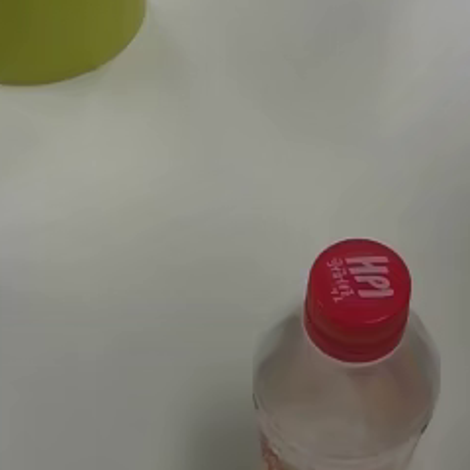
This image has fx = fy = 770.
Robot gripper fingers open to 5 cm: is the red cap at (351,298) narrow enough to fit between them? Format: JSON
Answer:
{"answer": true}
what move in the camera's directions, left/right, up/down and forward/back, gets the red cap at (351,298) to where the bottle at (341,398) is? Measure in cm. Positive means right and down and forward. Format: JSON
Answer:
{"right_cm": -0.3, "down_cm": 3.3, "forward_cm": 2.9}
